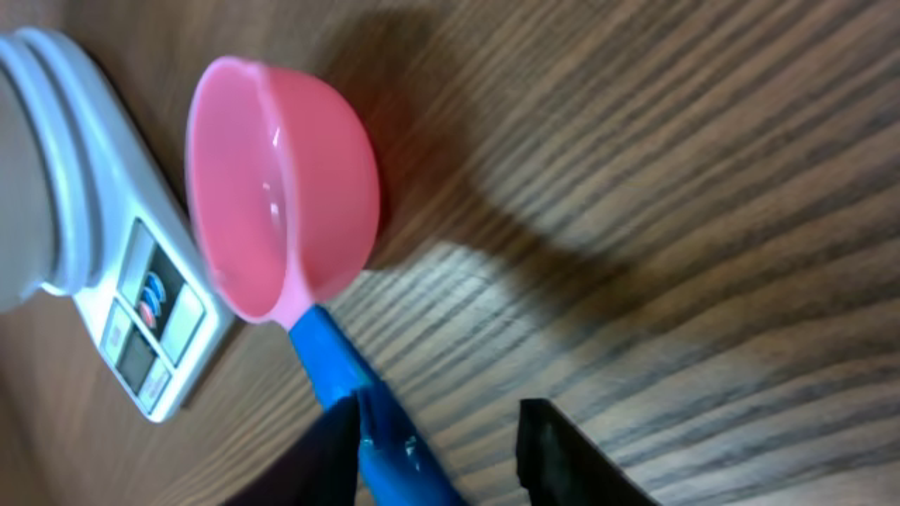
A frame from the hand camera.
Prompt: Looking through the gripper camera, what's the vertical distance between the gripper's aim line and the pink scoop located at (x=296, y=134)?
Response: up 5.1 centimeters

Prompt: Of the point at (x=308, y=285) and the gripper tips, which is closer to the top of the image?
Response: the point at (x=308, y=285)

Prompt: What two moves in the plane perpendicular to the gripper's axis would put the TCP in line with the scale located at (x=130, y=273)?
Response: left 16.3 centimeters, then down 3.5 centimeters

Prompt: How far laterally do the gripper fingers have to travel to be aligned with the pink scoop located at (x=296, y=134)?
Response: left 3.6 centimeters

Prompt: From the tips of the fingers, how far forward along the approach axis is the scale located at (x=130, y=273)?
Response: 13.3 centimeters

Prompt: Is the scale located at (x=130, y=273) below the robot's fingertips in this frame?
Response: no

